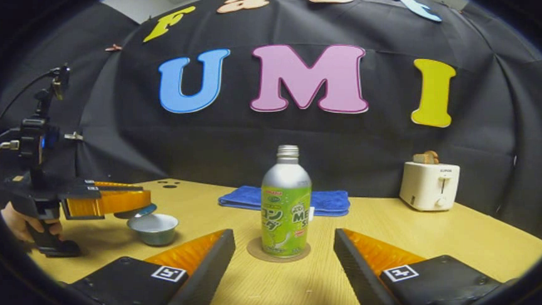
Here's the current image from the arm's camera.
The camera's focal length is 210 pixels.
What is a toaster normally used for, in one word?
Toasting

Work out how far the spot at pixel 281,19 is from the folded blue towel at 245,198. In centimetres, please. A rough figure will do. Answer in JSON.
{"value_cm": 66}

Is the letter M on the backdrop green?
No, the letter M is pink.

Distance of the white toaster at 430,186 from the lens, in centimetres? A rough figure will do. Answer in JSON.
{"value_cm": 35}

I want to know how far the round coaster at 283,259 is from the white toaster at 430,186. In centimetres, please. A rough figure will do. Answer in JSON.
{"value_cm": 38}

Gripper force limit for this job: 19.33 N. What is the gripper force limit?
The gripper force limit is 19.33 N.

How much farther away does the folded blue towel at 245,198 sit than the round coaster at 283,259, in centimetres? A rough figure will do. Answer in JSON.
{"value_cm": 27}

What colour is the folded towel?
Blue

